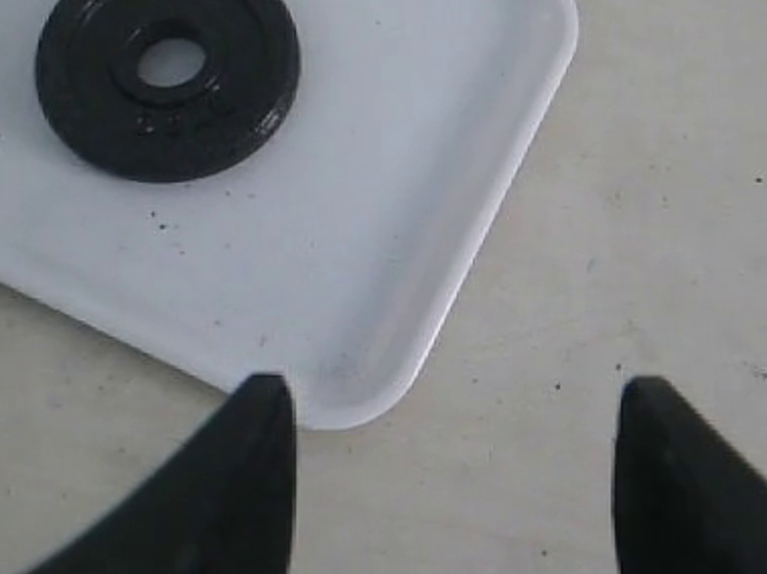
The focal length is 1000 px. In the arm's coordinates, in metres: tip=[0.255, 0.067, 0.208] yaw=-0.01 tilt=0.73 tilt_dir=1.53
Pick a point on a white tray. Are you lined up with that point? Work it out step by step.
White tray: pixel (313, 264)
Where the gripper would land if lowered straight down: (438, 524)
Offset right in the picture ≈ -0.045 m
Offset up in the picture ≈ 0.085 m
Picture right, in the arm's axes = (cos(yaw), sin(yaw)) = (cos(-0.01), sin(-0.01)) = (1.000, -0.010)
Picture up, in the arm's axes = (-sin(yaw), cos(yaw)) = (0.010, 1.000)
Move = offset right · picture right + offset up · picture up = -0.045 · (1.000, -0.010) + 0.085 · (0.010, 1.000) = (-0.044, 0.085) m
New position = tip + move = (0.255, 0.067) + (-0.044, 0.085) = (0.211, 0.152) m
Length of the move = √((-0.044)² + 0.085²) = 0.096 m
Lined up (within 0.02 m)? 0.096 ≥ 0.02, so no
